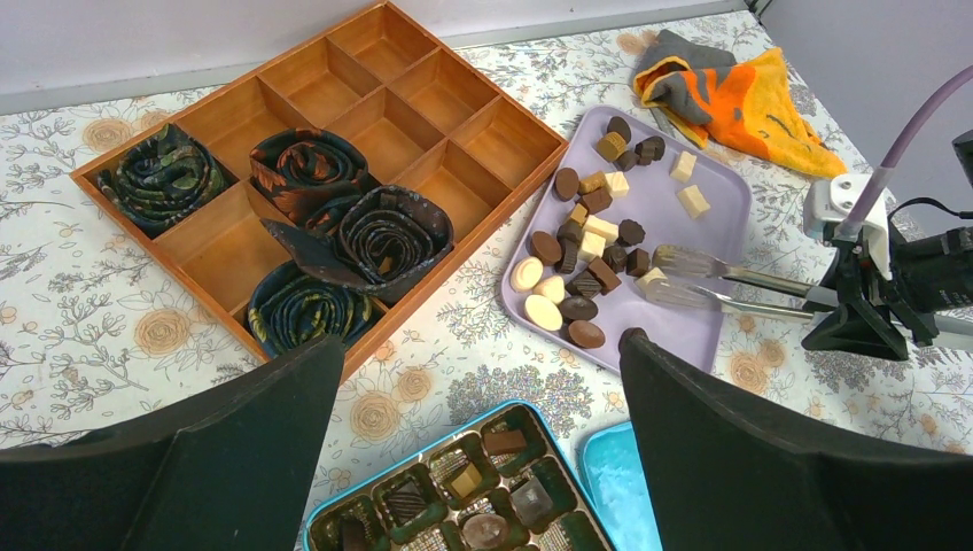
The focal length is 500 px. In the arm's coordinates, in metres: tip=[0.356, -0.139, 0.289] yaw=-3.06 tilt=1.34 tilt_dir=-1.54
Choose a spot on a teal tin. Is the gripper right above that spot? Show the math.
Teal tin: at (467, 482)
Spot straight below the gripper: (415, 446)
Error right in the picture: about 0.042 m
Error up in the picture: about -0.021 m
Picture right, in the arm's axes = (cos(yaw), sin(yaw)) = (cos(-3.06), sin(-3.06)) = (-0.997, -0.082)
Picture up, in the arm's axes = (-sin(yaw), cos(yaw)) = (0.082, -0.997)
Move = error right * picture right + error up * picture up = 0.042 * (-0.997, -0.082) + (-0.021) * (0.082, -0.997) = (-0.044, 0.017) m
Target = tip + move = (0.356, -0.139) + (-0.044, 0.017) = (0.312, -0.122) m
Distance to move = sqrt((-0.044)^2 + 0.017^2) = 0.047 m
Lined up (within 0.02 m)? 0.047 >= 0.02, so no
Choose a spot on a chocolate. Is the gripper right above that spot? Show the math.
Chocolate: at (578, 309)
Spot straight below the gripper: (415, 446)
Error right in the picture: about 0.144 m
Error up in the picture: about 0.131 m
Picture right, in the arm's axes = (cos(yaw), sin(yaw)) = (cos(-3.06), sin(-3.06)) = (-0.997, -0.082)
Picture up, in the arm's axes = (-sin(yaw), cos(yaw)) = (0.082, -0.997)
Move = error right * picture right + error up * picture up = 0.144 * (-0.997, -0.082) + 0.131 * (0.082, -0.997) = (-0.133, -0.142) m
Target = tip + move = (0.356, -0.139) + (-0.133, -0.142) = (0.223, -0.281) m
Distance to move = sqrt((-0.133)^2 + (-0.142)^2) = 0.195 m
Lined up (within 0.02 m)? 0.195 >= 0.02, so no
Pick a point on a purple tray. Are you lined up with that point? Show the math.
Purple tray: at (684, 330)
Spot straight below the gripper: (415, 446)
Error right in the picture: about 0.263 m
Error up in the picture: about 0.127 m
Picture right, in the arm's axes = (cos(yaw), sin(yaw)) = (cos(-3.06), sin(-3.06)) = (-0.997, -0.082)
Picture up, in the arm's axes = (-sin(yaw), cos(yaw)) = (0.082, -0.997)
Move = error right * picture right + error up * picture up = 0.263 * (-0.997, -0.082) + 0.127 * (0.082, -0.997) = (-0.252, -0.148) m
Target = tip + move = (0.356, -0.139) + (-0.252, -0.148) = (0.104, -0.287) m
Distance to move = sqrt((-0.252)^2 + (-0.148)^2) = 0.292 m
Lined up (within 0.02 m)? 0.292 >= 0.02, so no
